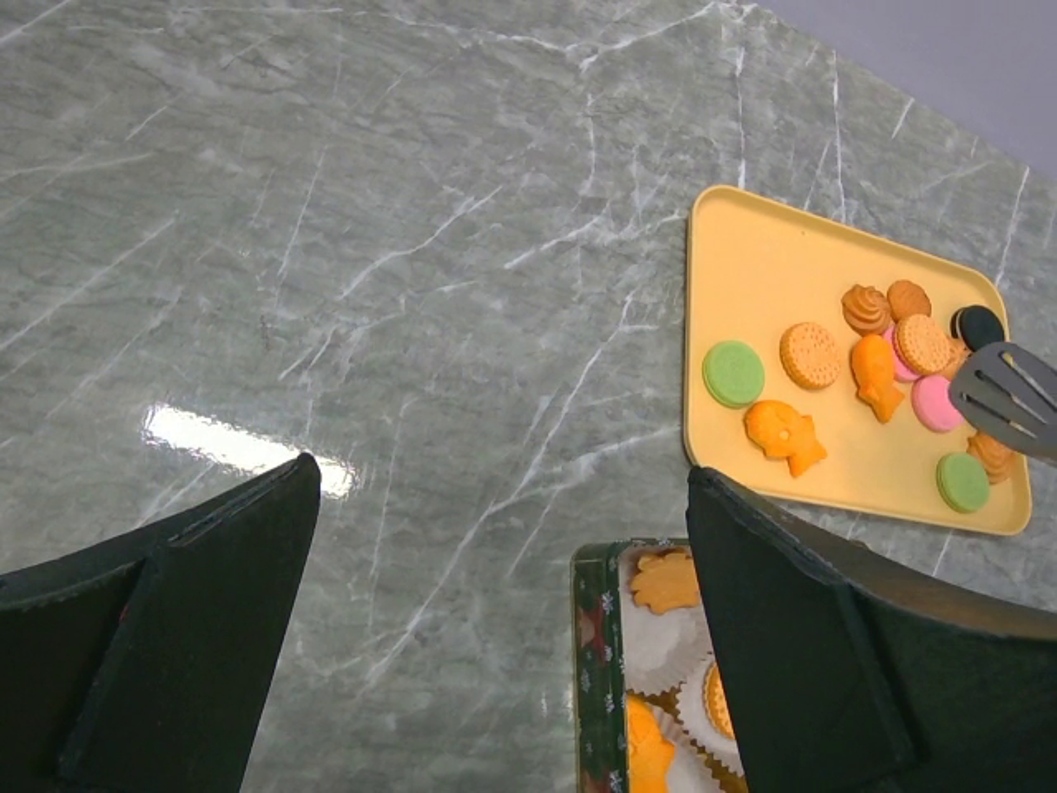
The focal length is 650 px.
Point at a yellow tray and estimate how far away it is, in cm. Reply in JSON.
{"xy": [772, 265], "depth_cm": 47.7}
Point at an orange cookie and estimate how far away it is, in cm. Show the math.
Pixel: (810, 354)
Opposite edges: (810, 322), (810, 389)
Span in pixels = 389 - 322 = 67 px
Physical span ≈ 4.9 cm
Distance = focal length * physical span / span in pixels = 650 * 4.9 / 67 = 47.5 cm
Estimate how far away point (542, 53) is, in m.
0.456
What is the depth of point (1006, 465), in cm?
49.0
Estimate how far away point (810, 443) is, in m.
0.429
